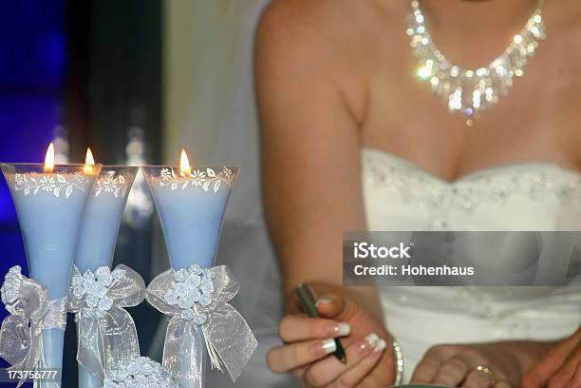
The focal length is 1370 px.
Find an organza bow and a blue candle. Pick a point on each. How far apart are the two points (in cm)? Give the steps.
Organza bow: pixel (201, 321), depth ≈ 95.2 cm
Blue candle: pixel (191, 210), depth ≈ 93.4 cm
Difference across the image ≈ 7.8 cm
Depth difference = 95.2 - 93.4 = 1.8 cm
Total distance = sqrt(difference across the image^2 + depth difference^2) = sqrt(7.8^2 + 1.8^2) = 8.0 cm
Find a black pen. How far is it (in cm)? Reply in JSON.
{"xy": [312, 313], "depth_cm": 113.2}
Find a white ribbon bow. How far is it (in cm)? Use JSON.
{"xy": [105, 317], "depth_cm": 96.0}
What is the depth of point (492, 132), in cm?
154.8
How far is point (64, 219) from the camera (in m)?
0.92
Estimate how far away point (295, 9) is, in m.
1.54
